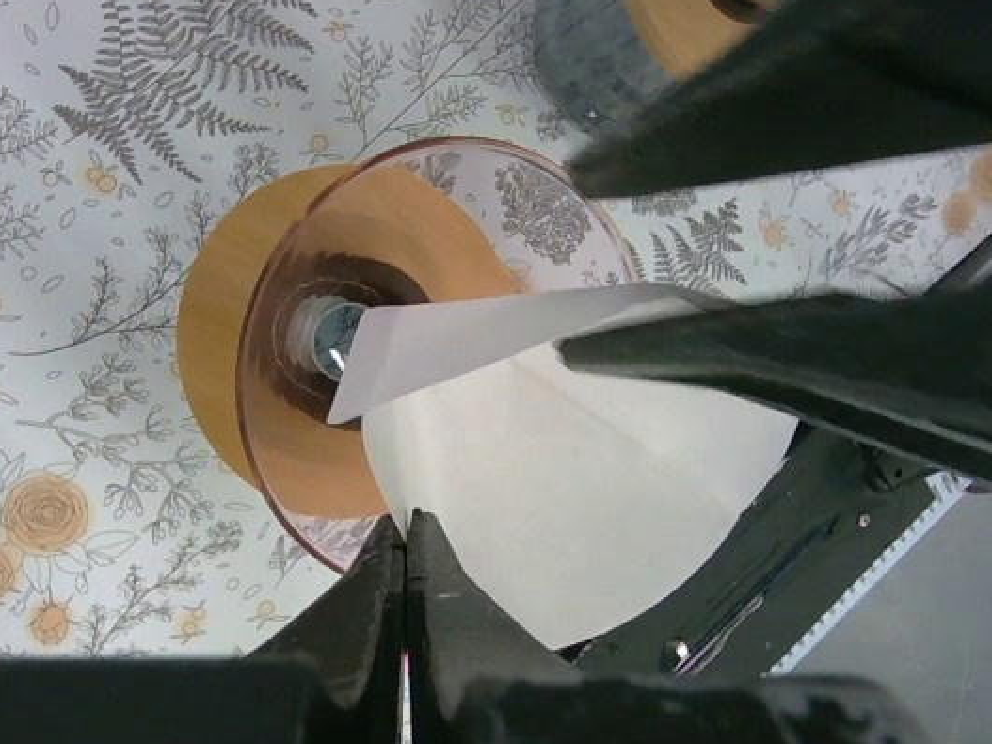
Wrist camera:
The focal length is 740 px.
Question: How far is the white paper seen at x=582, y=492 in front of your fingers, counting only the direction they point in inches? Format: JSON
Answer: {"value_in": 0.7}

Question: Need the left-right offset of the white paper seen at x=582, y=492 wrt the fingertips. [inches] Format: JSON Count right as positive.
Answer: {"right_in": 1.6}

